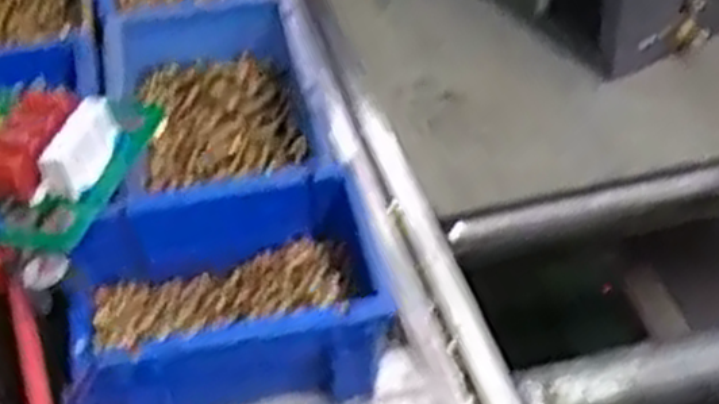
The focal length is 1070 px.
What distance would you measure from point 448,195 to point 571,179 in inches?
3.08

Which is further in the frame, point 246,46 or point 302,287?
point 246,46

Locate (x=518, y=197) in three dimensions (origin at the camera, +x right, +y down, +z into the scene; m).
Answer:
(0.100, -0.003, 0.674)

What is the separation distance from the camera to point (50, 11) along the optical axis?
0.810 metres

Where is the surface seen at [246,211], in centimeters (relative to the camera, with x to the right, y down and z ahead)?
(-5.7, 0.5, 53.7)

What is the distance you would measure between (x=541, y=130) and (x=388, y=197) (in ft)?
0.354

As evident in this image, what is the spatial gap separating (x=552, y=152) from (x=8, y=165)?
335mm

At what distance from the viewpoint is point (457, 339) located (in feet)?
1.925

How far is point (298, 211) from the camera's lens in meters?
0.546

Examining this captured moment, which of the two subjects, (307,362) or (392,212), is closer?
(307,362)

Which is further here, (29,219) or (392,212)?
(392,212)

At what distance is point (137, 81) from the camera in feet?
2.212

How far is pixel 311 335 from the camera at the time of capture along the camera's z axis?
482 millimetres

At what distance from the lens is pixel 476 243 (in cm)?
68.9

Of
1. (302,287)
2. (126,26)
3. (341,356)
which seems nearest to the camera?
(341,356)

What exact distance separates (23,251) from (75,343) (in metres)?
0.052

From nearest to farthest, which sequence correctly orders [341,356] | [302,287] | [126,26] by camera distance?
[341,356], [302,287], [126,26]

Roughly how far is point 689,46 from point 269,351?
0.427m

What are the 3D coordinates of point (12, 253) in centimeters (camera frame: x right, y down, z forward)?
(-17.0, 2.5, 51.7)

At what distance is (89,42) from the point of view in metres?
0.663

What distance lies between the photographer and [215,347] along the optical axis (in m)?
0.476

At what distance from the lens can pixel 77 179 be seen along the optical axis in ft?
1.753

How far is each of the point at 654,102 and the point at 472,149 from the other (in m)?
0.131
